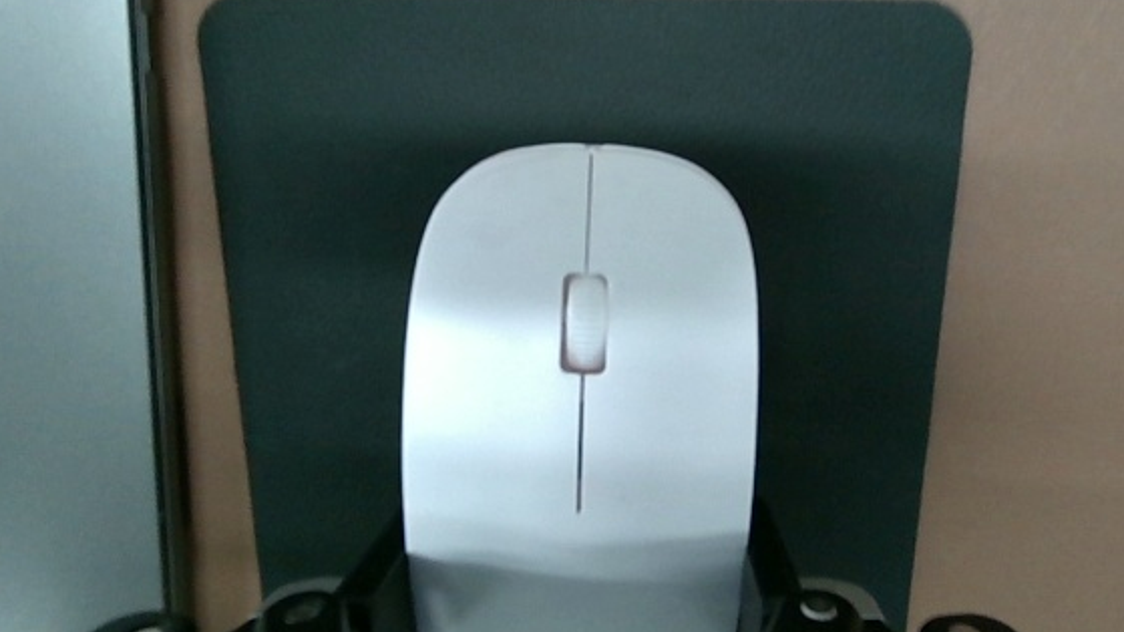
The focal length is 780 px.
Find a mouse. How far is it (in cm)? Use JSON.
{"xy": [582, 363], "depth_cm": 12.2}
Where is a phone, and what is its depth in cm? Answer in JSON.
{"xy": [83, 461], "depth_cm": 17.7}
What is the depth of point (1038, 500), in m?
0.19
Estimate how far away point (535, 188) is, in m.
0.12
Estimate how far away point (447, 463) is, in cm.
12.2
